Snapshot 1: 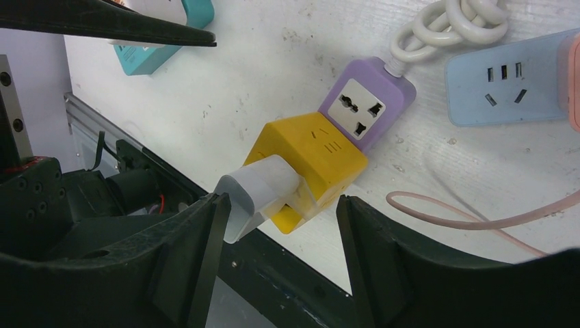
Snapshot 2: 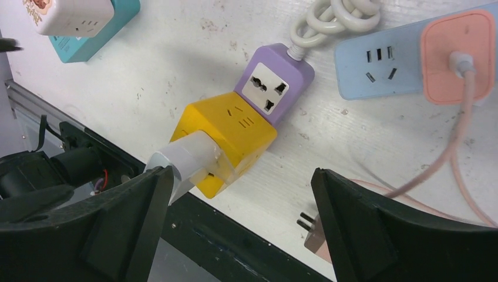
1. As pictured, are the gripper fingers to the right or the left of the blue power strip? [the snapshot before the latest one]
left
